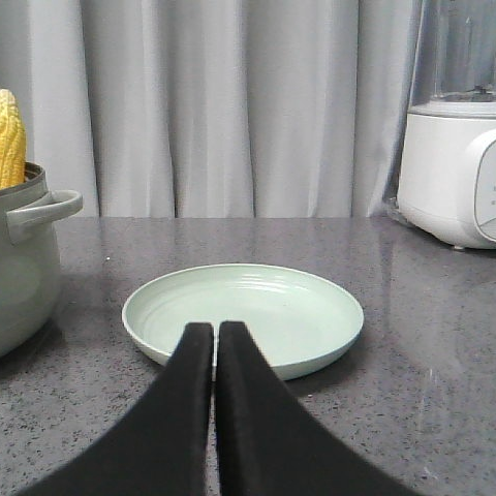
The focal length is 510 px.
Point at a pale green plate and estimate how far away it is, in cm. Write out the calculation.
Location: (303, 319)
Endpoints: (125, 303), (358, 333)
Size in pixels = sqrt((358 - 125)^2 + (333 - 303)^2) = 235 px
Actual size: about 19.2 cm
Depth = focal length * actual size / size in pixels = 510 * 19.2 / 235 = 41.7 cm
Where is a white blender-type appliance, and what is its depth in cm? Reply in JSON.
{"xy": [472, 181], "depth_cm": 58.9}
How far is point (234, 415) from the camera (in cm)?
8.2
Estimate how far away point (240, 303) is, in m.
0.480
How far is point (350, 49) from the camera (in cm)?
73.9
